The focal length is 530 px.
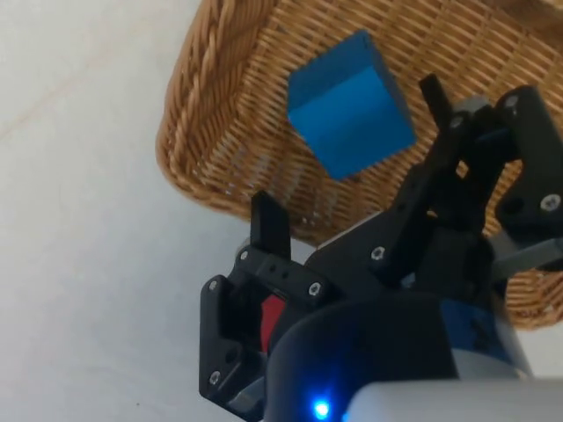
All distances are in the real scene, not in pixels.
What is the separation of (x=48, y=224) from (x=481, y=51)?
32.0 centimetres

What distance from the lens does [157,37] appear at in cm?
31.5

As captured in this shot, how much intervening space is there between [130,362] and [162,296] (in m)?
0.10

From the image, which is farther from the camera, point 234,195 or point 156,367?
point 156,367

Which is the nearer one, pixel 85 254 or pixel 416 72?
pixel 416 72

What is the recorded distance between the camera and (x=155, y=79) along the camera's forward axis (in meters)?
0.33

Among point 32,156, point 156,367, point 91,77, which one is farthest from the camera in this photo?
point 156,367

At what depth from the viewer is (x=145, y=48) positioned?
319 millimetres

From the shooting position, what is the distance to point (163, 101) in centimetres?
34.0

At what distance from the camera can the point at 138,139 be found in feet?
1.17

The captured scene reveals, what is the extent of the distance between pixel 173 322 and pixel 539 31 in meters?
0.35

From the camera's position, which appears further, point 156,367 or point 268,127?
point 156,367

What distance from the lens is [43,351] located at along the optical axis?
499mm

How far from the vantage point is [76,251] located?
0.42 metres

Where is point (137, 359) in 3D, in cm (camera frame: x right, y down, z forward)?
(-13.6, 13.0, 50.4)

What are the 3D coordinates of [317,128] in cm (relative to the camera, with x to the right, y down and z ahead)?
(1.7, -4.7, 27.2)

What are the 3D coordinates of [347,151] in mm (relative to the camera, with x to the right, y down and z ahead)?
(34, -36, 280)

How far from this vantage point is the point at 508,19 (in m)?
0.29

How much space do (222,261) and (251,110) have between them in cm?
14.2

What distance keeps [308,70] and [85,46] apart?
13.4 centimetres

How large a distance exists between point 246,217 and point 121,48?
12.4 cm

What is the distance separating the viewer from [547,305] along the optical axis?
14.50 inches

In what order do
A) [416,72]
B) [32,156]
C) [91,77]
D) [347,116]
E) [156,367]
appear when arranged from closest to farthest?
[347,116], [416,72], [91,77], [32,156], [156,367]
